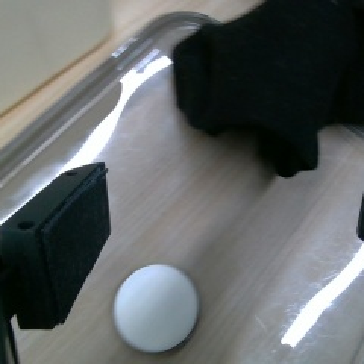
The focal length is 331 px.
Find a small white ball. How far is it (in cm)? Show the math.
Pixel: (156, 308)
Edge pixels: (113, 308), (199, 308)
Apparent span = 199 - 113 = 86 px
Actual span ≈ 3.7 cm
Depth = focal length * actual span / apparent span = 331 * 3.7 / 86 = 14.2 cm
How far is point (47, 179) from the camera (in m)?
0.160
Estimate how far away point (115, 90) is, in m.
0.182
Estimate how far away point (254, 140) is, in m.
0.184
